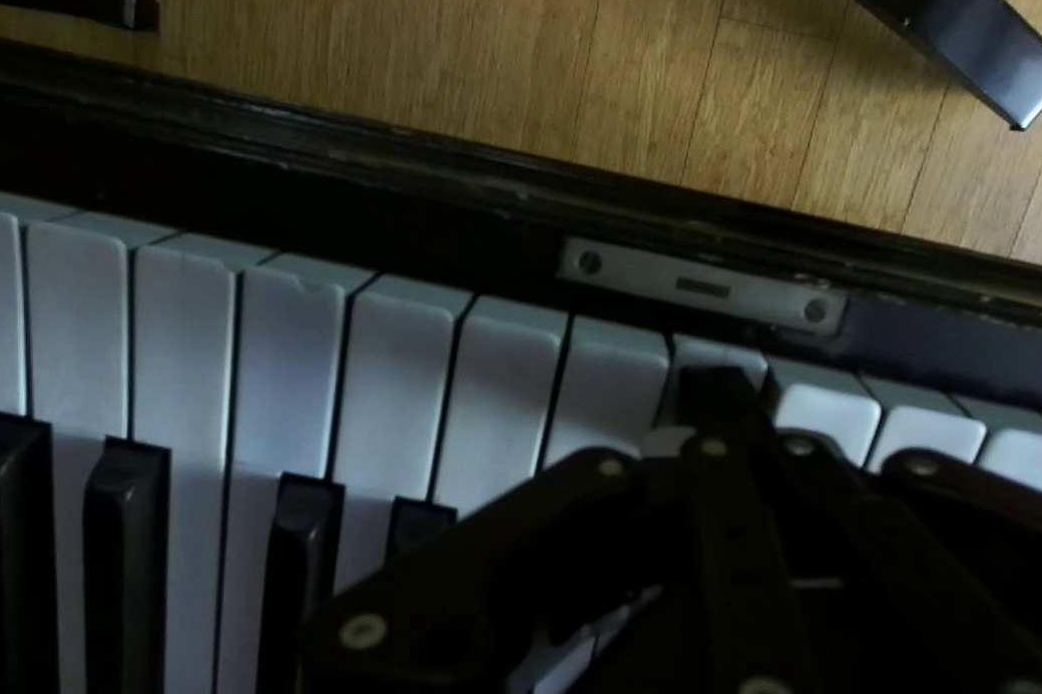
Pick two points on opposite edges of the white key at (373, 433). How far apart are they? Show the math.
True size: about 2.2 cm
Edges: (339, 426), (435, 448)
Size in the image = sqrt((435 - 339)^2 + (448 - 426)^2) = 98 px
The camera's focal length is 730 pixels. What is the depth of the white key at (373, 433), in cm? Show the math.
Depth = focal length * true size / size in the image = 730 * 2.2 / 98 = 16.4 cm
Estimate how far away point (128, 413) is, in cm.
16.7
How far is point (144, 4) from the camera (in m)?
0.816
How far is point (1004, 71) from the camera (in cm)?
71.4
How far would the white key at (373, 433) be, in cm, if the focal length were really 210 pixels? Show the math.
Depth = focal length * true size / size in the image = 210 * 2.2 / 98 = 4.7 cm
